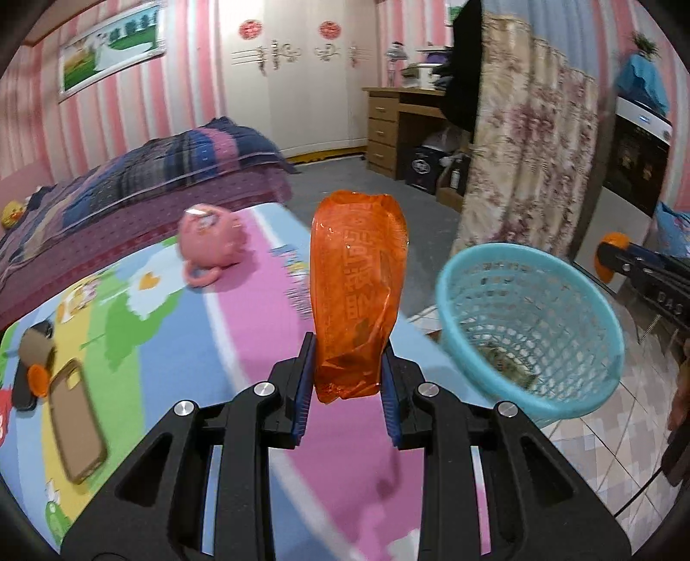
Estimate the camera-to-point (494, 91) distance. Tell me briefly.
From the viewpoint of this photo, point (494, 91) is 0.48 meters away.
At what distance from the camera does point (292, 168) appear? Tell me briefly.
The estimated depth of point (292, 168) from the camera is 1.01 meters.
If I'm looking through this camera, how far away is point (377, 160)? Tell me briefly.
Point (377, 160) appears at a camera distance of 2.06 meters.
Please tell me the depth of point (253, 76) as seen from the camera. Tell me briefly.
The distance from the camera to point (253, 76) is 1.71 meters.
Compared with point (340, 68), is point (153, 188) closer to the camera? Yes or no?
yes
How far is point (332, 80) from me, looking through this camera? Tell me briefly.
Looking through the camera, point (332, 80) is about 2.06 meters away.
